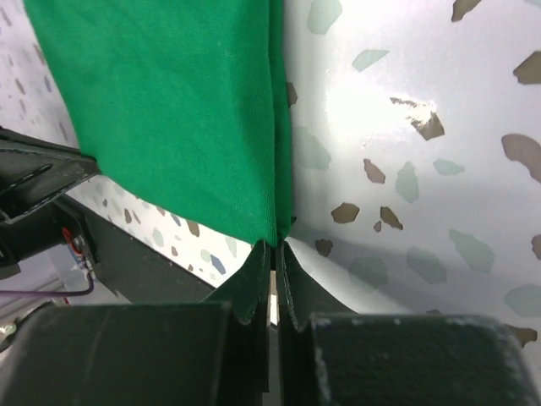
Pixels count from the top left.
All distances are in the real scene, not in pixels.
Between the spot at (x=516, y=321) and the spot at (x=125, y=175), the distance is 9.6 in.
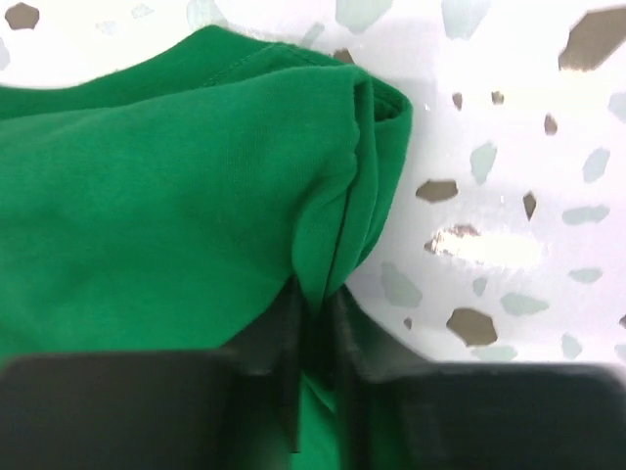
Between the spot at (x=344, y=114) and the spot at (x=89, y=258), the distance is 4.4 in.
